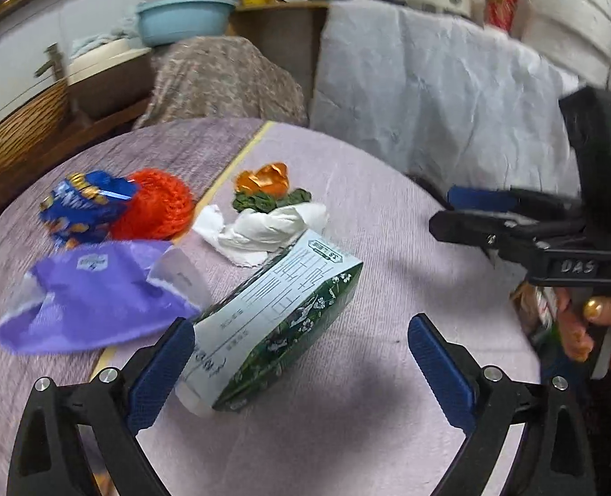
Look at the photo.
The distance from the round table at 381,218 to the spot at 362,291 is 0.09 m.
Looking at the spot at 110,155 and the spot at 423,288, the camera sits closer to the spot at 423,288.
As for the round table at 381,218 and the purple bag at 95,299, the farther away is the round table.
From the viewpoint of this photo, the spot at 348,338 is 0.19 m away.
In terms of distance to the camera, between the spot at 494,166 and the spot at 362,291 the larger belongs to the spot at 494,166.
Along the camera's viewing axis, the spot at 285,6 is 0.66 m out.
